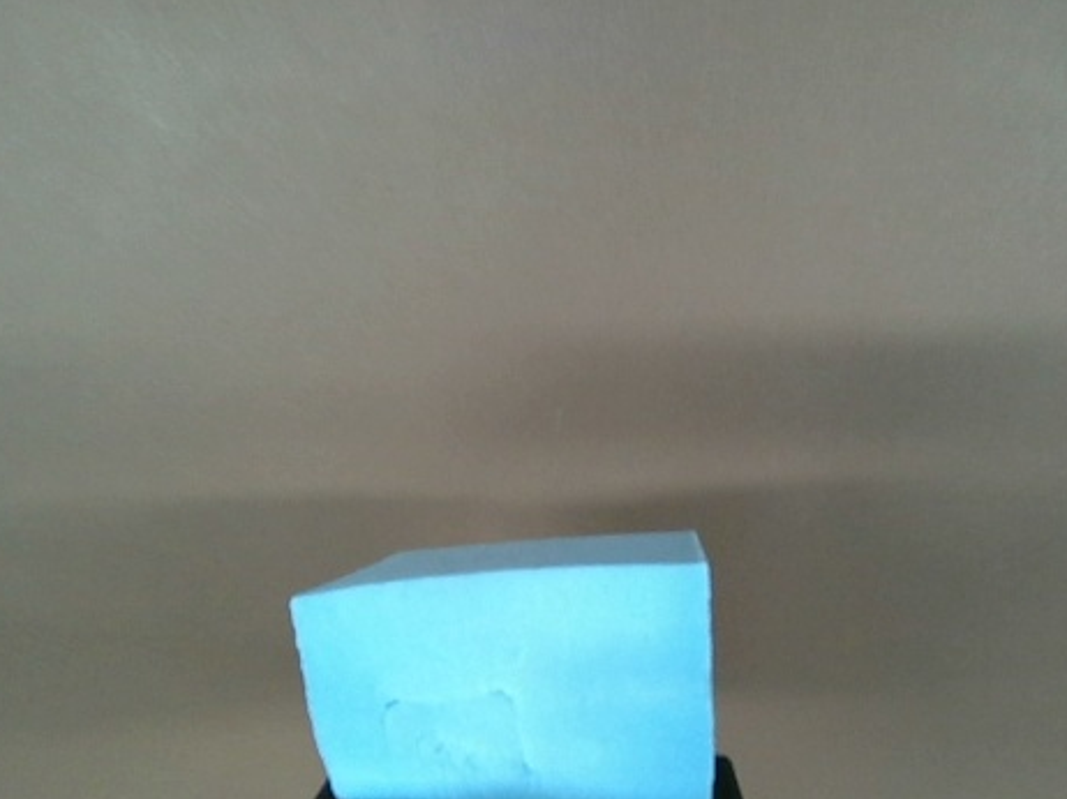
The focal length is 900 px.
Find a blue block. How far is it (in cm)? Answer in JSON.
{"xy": [511, 696], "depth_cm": 13.0}
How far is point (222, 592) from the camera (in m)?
0.26
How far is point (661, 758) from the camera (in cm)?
13.0
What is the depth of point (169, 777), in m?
0.28
